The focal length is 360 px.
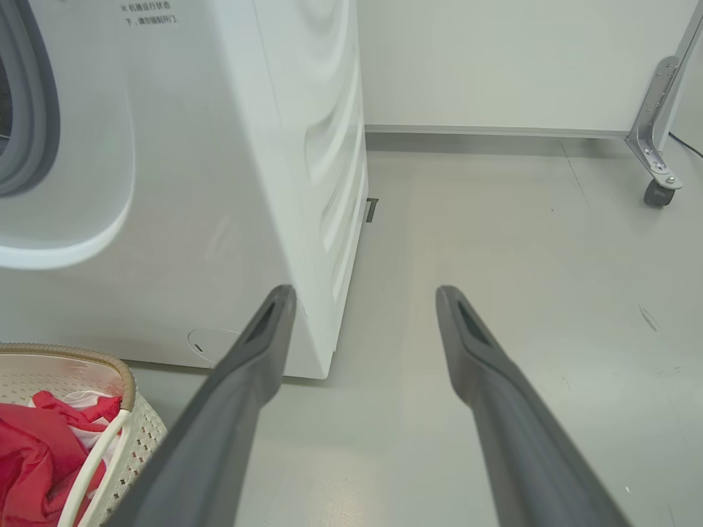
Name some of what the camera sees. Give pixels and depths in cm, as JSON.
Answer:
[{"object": "grey rubber gasket", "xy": [33, 131], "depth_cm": 27.7}, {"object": "caster", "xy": [659, 195], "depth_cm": 73.4}]

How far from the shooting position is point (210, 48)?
207mm

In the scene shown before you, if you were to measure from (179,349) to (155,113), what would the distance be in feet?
1.108

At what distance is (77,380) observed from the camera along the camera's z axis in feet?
1.401

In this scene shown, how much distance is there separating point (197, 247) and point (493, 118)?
0.775 m

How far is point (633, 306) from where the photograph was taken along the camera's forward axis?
58.6 cm

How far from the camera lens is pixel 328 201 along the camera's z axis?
45.9 centimetres

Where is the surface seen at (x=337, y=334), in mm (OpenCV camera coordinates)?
(-24, 109, 544)

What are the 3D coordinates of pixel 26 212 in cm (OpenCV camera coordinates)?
(-32.3, -5.1, 34.8)

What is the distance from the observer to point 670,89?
0.765 metres

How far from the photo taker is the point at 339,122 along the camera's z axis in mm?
505

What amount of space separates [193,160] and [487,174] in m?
0.771

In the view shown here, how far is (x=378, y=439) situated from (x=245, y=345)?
1.426 feet

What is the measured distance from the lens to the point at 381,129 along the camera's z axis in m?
0.913

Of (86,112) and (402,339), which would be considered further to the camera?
(402,339)

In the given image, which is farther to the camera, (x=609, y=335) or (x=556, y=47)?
(x=556, y=47)

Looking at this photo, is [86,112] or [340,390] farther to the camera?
[340,390]

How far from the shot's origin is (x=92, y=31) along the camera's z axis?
0.222 metres
